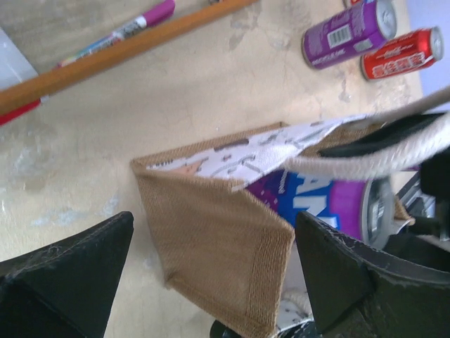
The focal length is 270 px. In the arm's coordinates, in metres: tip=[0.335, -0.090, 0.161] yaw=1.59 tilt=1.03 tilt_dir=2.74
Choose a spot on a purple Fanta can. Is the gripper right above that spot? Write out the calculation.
Purple Fanta can: pixel (358, 31)
Spot straight below the gripper: (134, 205)
Offset right in the picture ≈ 0.245 m
Offset up in the picture ≈ 0.215 m
Picture right, in the arm's axes = (cos(yaw), sin(yaw)) = (cos(1.59), sin(1.59)) = (-0.019, 1.000)
Picture up, in the arm's axes = (-sin(yaw), cos(yaw)) = (-1.000, -0.019)
Move = offset right × picture right + offset up × picture up = 0.245 × (-0.019, 1.000) + 0.215 × (-1.000, -0.019) = (-0.220, 0.241) m
Goal = tip + move = (0.335, -0.090) + (-0.220, 0.241) = (0.115, 0.151) m
Distance to move = √((-0.220)² + 0.241²) = 0.326 m
Lined up (within 0.02 m)? 0.326 ≥ 0.02, so no
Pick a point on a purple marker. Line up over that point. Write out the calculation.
Purple marker: pixel (162, 12)
Spot straight below the gripper: (134, 205)
Offset right in the picture ≈ 0.016 m
Offset up in the picture ≈ 0.194 m
Picture right, in the arm's axes = (cos(yaw), sin(yaw)) = (cos(1.59), sin(1.59)) = (-0.019, 1.000)
Picture up, in the arm's axes = (-sin(yaw), cos(yaw)) = (-1.000, -0.019)
Move = offset right × picture right + offset up × picture up = 0.016 × (-0.019, 1.000) + 0.194 × (-1.000, -0.019) = (-0.194, 0.012) m
Goal = tip + move = (0.335, -0.090) + (-0.194, 0.012) = (0.141, -0.078) m
Distance to move = √((-0.194)² + 0.012²) = 0.194 m
Lined up already (within 0.02 m)? 0.194 ≥ 0.02, so no
